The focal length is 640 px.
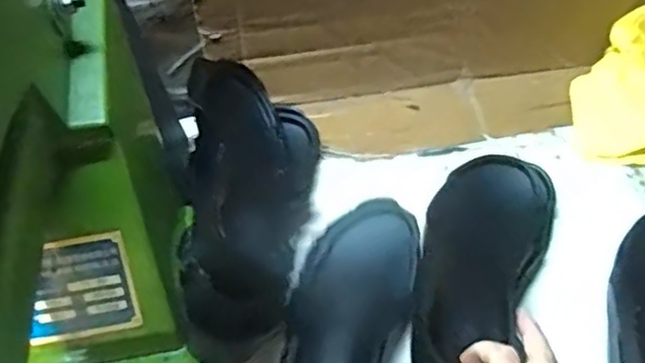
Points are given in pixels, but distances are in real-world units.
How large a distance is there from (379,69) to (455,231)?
0.225 meters

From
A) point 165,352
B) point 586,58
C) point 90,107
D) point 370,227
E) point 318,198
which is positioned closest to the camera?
point 90,107

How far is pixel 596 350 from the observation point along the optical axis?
50.9 centimetres

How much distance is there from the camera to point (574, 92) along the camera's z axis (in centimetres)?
68.3

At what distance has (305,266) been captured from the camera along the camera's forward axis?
1.793 feet

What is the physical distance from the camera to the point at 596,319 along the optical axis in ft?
1.738

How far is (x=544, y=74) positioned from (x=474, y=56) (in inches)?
3.24

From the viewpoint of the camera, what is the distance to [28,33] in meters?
0.425

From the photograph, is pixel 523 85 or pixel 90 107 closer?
pixel 90 107

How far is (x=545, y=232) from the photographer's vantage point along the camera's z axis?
55.4cm

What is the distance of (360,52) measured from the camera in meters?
0.677

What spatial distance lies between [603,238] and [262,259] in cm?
32.6

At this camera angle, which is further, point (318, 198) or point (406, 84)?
point (406, 84)

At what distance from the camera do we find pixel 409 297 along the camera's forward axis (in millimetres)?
506

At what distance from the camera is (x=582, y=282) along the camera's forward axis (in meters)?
0.555

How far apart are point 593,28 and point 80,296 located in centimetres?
56.9

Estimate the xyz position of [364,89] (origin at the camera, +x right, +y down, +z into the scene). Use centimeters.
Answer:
(4.7, -10.1, 70.3)

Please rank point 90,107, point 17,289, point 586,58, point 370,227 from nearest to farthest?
point 17,289 → point 90,107 → point 370,227 → point 586,58

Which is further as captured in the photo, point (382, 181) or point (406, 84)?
point (406, 84)

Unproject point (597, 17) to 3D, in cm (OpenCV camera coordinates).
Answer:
(28.9, -17.2, 67.5)

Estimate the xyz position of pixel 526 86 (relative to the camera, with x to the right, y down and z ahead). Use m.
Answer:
(0.224, -0.104, 0.702)

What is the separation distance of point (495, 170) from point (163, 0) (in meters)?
0.353

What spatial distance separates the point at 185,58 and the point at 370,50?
194mm
